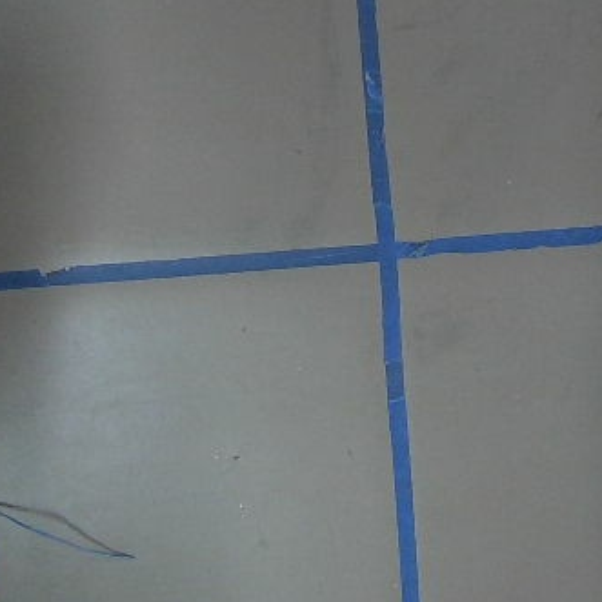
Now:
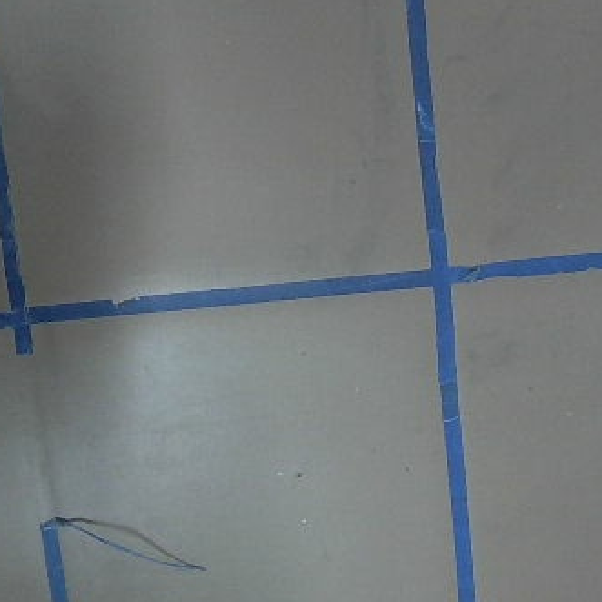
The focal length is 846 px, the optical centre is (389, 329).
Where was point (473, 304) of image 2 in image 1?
[420, 281]
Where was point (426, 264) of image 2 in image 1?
[372, 238]
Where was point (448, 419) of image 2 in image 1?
[393, 400]
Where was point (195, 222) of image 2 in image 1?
[130, 189]
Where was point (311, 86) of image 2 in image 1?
[256, 50]
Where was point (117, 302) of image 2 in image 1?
[45, 273]
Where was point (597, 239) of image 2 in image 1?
[547, 216]
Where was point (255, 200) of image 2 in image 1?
[194, 168]
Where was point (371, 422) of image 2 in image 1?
[313, 403]
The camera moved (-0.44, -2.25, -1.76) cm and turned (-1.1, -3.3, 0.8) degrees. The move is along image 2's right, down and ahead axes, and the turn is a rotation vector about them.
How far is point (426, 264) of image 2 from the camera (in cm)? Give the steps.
Same point in image 1: (372, 238)
Lens distortion: small
With the camera's turn undone = (372, 238) rotated by (1.1, 3.3, -0.8) degrees = (419, 221)
Shift in y = 221 - 264 = -43 px
Pixels from centre = 221 - 329 = -108 px
Depth = (focal length · move down - pixels from centre · move ahead) / shift = (846 · (-2.25) - (-108) · (-1.76)) / (-43) = (-1903.5 - 190.08) / (-43) = -2093.58 / (-43) = 48.7 cm
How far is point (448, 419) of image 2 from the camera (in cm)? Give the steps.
Same point in image 1: (393, 400)
Lens distortion: small
With the camera's turn undone = (393, 400) rotated by (1.1, 3.3, -0.8) degrees = (443, 383)
Shift in y = 383 - 419 = -36 px
Pixels from centre = 383 - 329 = 54 px
Depth = (focal length · move down - pixels from centre · move ahead) / shift = (846 · (-2.25) - 54 · (-1.76)) / (-36) = (-1903.5 - (-95.04)) / (-36) = -1808.46 / (-36) = 50.2 cm
